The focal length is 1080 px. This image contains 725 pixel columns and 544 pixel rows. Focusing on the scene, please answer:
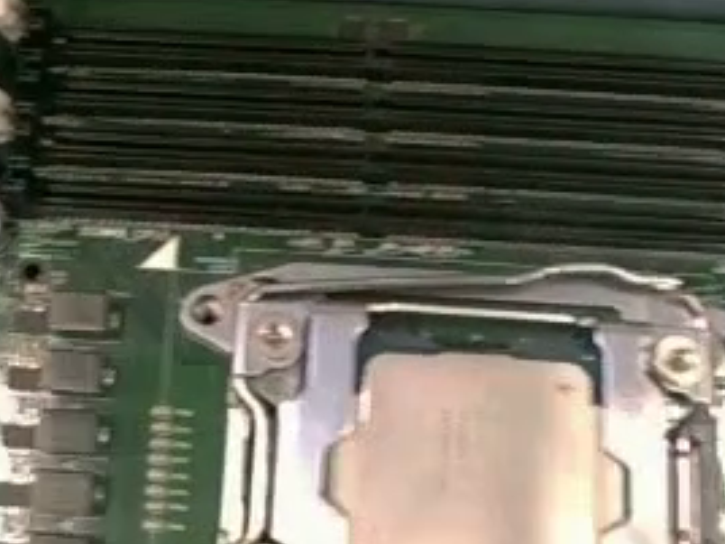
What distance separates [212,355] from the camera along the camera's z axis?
0.618 feet

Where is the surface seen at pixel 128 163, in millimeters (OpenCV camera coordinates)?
(-43, -20, 194)

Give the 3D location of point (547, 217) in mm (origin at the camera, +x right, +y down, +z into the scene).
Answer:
(33, -10, 198)

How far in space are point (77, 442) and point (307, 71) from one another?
0.080 meters

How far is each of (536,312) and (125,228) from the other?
75 mm

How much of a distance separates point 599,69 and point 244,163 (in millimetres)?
68

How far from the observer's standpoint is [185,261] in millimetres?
192

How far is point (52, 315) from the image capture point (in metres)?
0.181

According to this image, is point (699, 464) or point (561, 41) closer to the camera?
point (699, 464)

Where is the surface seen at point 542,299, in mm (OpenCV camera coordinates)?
(31, 5, 194)

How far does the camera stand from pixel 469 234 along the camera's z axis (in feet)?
0.645

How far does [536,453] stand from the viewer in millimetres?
180

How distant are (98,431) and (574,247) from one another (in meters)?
0.091

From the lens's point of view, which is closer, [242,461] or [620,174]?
[242,461]

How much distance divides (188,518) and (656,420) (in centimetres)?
8.1

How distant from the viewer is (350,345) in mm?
184

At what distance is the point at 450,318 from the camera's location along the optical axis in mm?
189

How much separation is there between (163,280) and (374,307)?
0.125ft

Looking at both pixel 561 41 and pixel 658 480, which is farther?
pixel 561 41

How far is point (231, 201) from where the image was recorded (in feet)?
0.634

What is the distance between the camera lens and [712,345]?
0.193 meters
